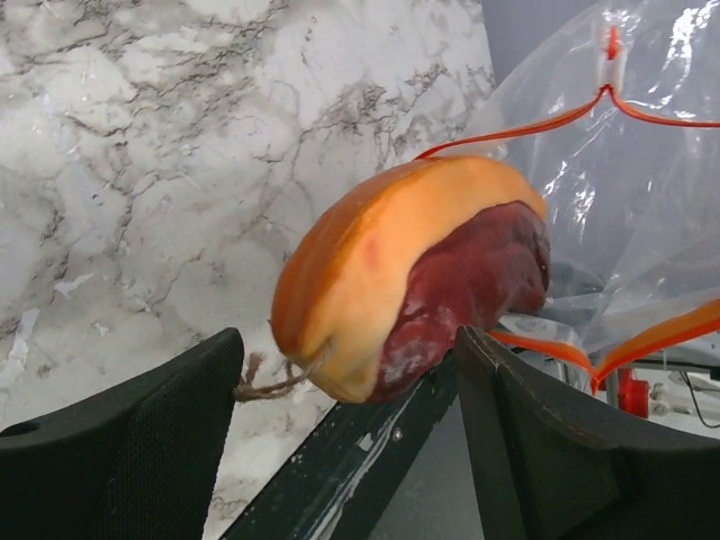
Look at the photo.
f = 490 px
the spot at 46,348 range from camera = 221 millimetres
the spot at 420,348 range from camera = 168 millimetres
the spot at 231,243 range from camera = 305 millimetres
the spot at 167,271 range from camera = 270 millimetres
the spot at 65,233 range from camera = 228 millimetres
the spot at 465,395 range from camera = 132 millimetres
